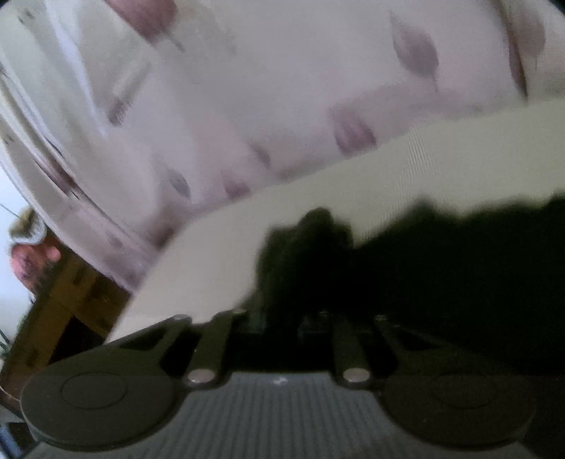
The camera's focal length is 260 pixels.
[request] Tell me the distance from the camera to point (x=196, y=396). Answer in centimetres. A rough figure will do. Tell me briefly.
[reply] About 5 centimeters from the camera.
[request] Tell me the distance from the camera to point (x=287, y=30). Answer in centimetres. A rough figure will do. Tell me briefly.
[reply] About 26 centimeters from the camera.
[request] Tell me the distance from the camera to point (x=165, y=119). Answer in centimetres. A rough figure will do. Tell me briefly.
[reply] About 42 centimeters from the camera.
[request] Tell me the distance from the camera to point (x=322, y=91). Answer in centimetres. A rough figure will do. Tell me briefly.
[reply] About 31 centimeters from the camera.
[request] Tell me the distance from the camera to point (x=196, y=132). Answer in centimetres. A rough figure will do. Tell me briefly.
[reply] About 43 centimeters from the camera.
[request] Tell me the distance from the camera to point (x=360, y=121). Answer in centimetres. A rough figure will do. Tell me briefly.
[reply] About 33 centimeters from the camera.
